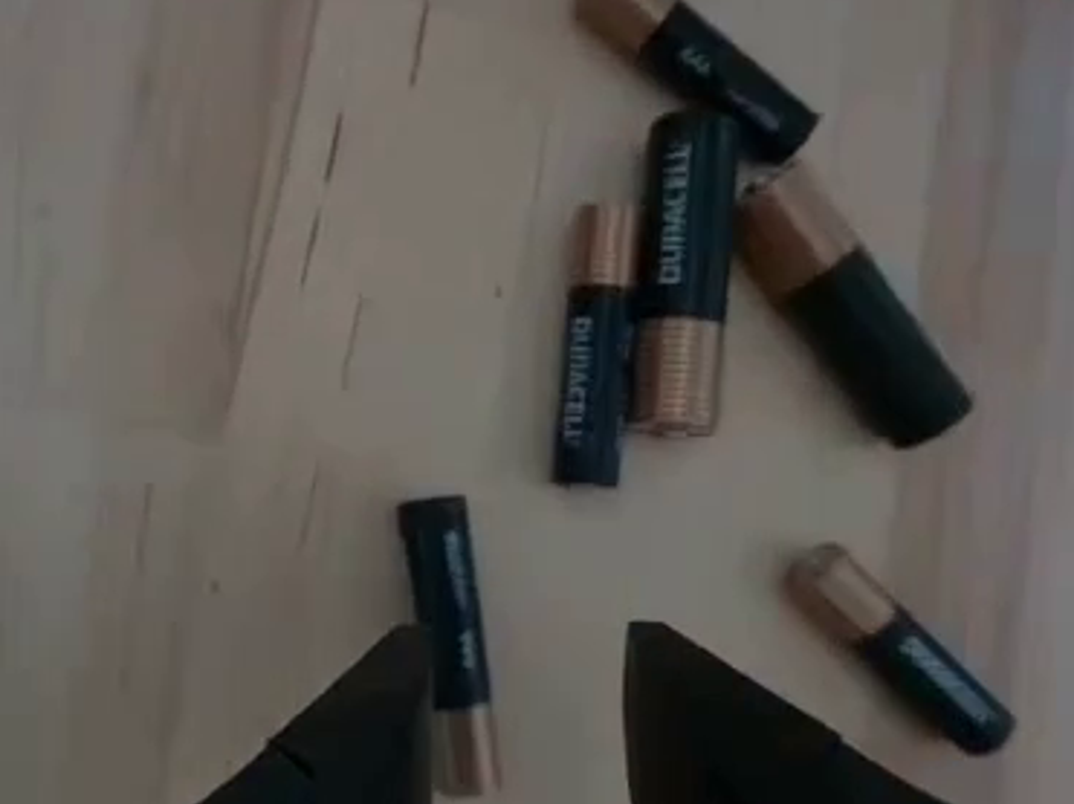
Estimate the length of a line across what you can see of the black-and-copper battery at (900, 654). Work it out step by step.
Actual span ~ 4.4 cm
Edge pixels: (802, 557), (995, 749)
Span in pixels = sqrt((995 - 802)**2 + (749 - 557)**2) = 272 px
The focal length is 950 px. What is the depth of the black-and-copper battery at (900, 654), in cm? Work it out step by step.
Distance = focal length * actual span / span in pixels = 950 * 4.4 / 272 = 15.4 cm
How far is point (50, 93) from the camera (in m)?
0.132
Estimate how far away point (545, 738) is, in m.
0.142
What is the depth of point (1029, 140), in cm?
16.5
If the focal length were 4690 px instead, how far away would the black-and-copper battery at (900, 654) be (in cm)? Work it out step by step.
Distance = focal length * actual span / span in pixels = 4690 * 4.4 / 272 = 75.9 cm
